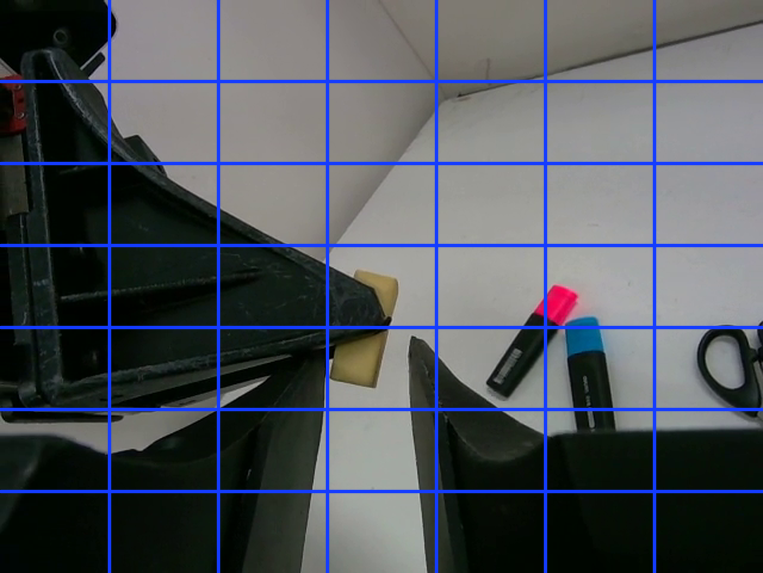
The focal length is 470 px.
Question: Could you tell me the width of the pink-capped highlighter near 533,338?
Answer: 2.4 cm, roughly.

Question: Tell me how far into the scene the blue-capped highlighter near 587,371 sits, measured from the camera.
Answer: The depth is 33.7 cm.

